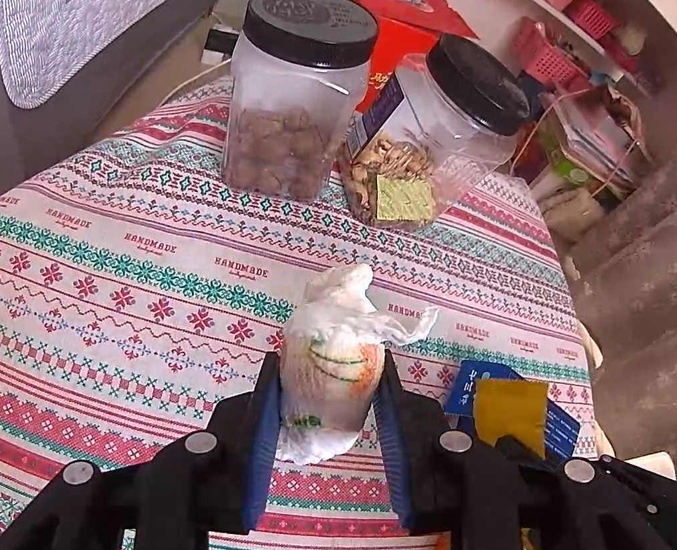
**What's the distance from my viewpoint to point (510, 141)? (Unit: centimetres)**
28.9

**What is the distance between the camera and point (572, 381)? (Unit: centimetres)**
38.9

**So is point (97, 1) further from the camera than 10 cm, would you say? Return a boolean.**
true

